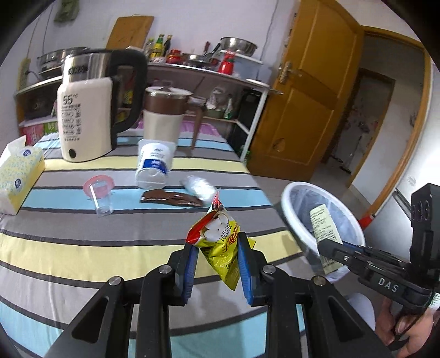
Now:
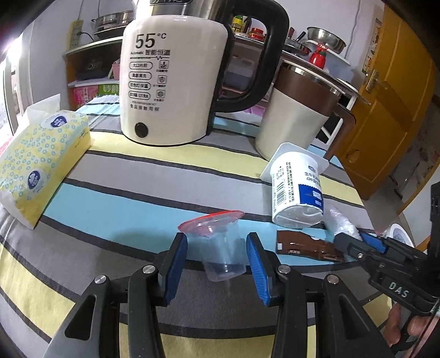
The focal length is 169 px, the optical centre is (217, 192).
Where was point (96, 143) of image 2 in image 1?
[48, 166]
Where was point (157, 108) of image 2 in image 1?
[78, 138]
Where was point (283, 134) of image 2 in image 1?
[151, 136]
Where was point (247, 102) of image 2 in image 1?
[130, 122]
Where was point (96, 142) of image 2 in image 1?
[48, 166]
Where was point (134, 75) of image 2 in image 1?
[64, 120]
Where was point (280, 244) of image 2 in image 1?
[143, 197]
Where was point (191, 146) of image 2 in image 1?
[102, 158]
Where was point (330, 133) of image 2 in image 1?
[248, 130]
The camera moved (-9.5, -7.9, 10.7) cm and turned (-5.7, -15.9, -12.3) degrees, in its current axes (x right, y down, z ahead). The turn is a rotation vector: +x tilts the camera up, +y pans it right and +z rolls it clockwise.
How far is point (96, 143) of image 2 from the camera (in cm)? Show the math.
In image 1: (48, 166)
Lens distortion: too large to triangulate
Depth by eye: about 17.6 cm
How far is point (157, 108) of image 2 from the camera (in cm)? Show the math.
In image 1: (78, 138)
Lens distortion: too large to triangulate
Depth by eye: about 16.1 cm
